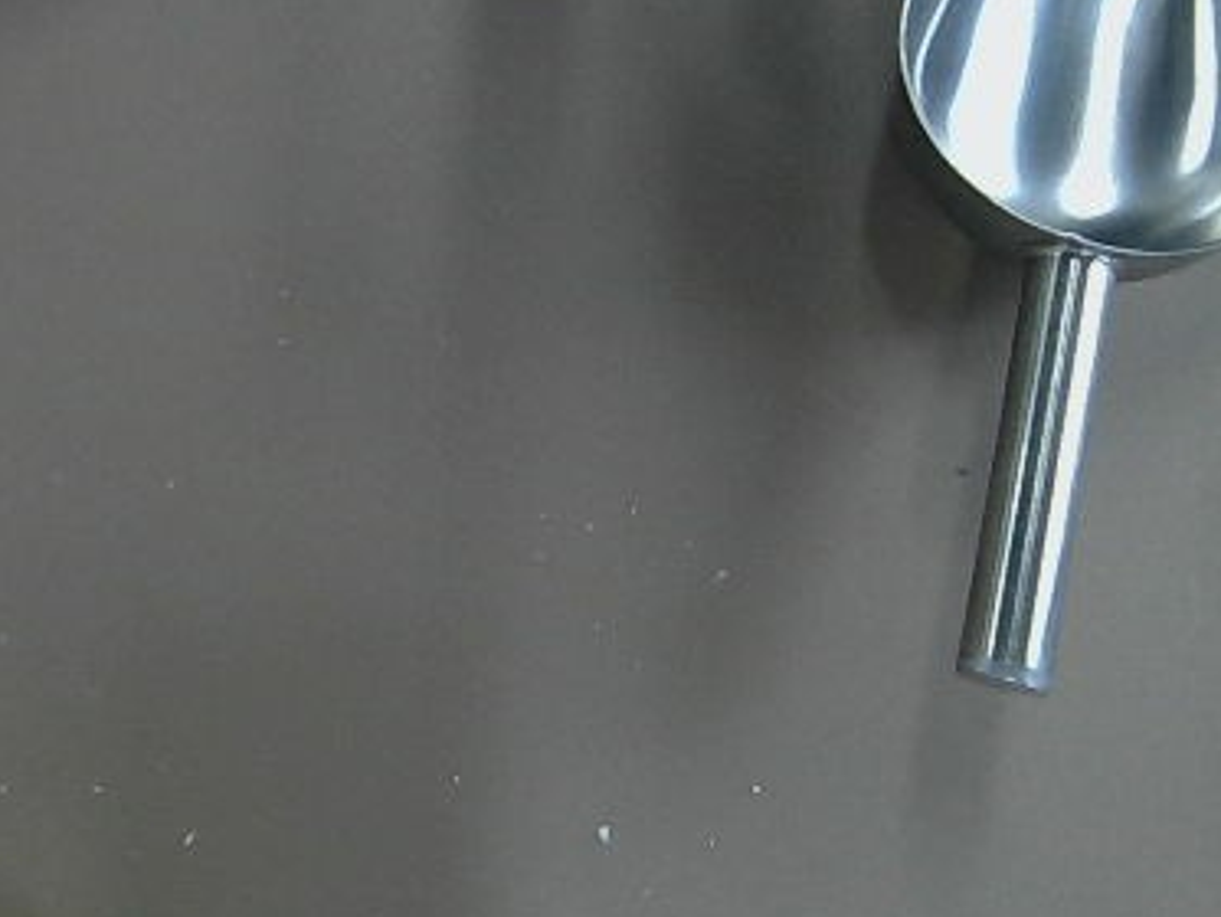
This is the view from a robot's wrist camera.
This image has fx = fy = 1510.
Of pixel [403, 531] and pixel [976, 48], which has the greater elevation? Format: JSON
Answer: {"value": "pixel [976, 48]"}
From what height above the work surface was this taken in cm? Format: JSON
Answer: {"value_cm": 36.8}
